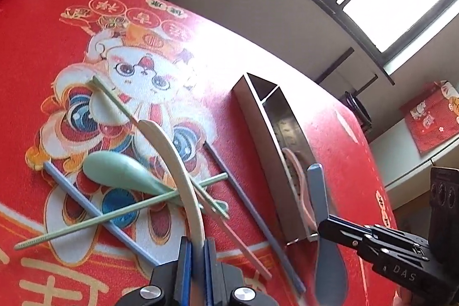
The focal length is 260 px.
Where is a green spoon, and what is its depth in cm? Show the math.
Pixel: (109, 169)
Opposite edges: (125, 188), (131, 158)
Size in pixels = sqrt((131 - 125)^2 + (188 - 158)^2) = 31 px
True size ≈ 2.8 cm
Distance = focal length * true size / size in pixels = 260 * 2.8 / 31 = 23.5 cm
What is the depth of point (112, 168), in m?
0.215
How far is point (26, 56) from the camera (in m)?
0.238
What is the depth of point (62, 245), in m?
0.178
